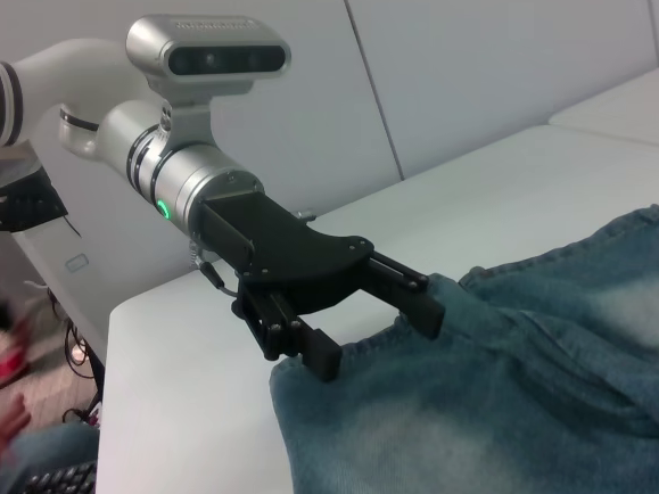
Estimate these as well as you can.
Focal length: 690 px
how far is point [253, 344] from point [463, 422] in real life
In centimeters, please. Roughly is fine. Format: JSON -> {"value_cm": 25}
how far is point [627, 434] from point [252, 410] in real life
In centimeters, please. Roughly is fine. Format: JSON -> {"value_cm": 26}
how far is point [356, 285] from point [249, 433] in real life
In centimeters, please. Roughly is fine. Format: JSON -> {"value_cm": 16}
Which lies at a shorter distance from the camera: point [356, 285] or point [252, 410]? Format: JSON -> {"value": "point [356, 285]"}
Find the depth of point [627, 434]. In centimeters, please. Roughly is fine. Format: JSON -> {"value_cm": 35}
